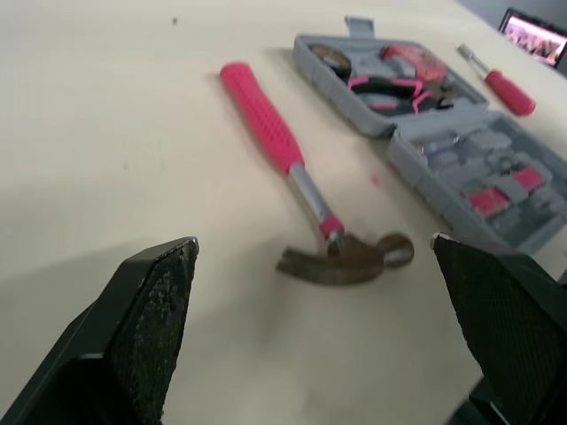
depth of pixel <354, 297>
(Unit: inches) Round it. It's 7 inches away.
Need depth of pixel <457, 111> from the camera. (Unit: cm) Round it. Roughly 31 centimeters from the viewpoint.
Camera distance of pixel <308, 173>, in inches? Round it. Its depth is about 9 inches.
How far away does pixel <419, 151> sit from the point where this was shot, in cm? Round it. About 25 centimeters from the camera.
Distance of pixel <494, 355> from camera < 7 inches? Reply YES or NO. YES
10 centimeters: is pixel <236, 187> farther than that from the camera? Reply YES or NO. YES
